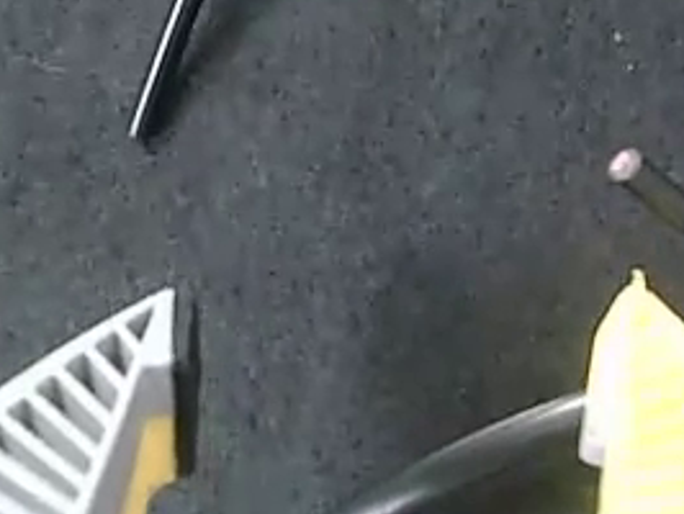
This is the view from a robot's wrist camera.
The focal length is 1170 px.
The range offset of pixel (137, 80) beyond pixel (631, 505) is 65 mm.
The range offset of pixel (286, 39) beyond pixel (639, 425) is 52 mm.
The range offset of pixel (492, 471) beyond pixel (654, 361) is 31 mm.
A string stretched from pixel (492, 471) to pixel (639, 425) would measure 42 mm.
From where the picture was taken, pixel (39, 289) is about 163 mm away.
